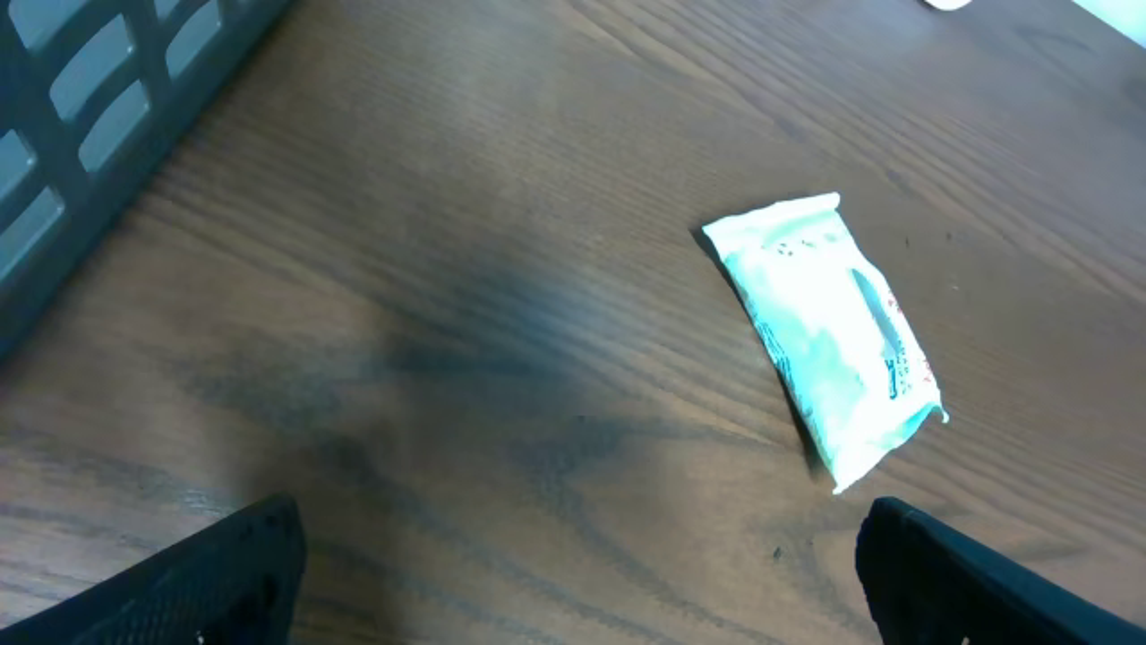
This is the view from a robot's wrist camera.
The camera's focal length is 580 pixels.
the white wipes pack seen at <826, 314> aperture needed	60 mm
